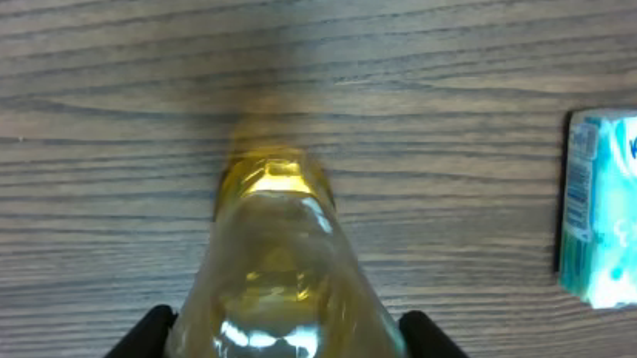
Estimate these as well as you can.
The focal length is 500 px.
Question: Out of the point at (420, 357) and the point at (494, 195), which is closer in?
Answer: The point at (420, 357)

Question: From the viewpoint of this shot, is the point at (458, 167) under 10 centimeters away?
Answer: No

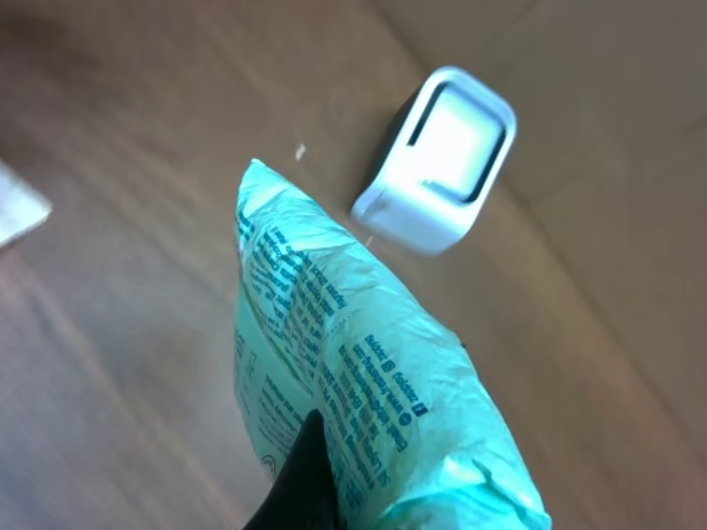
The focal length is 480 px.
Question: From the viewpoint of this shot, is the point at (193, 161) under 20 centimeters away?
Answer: No

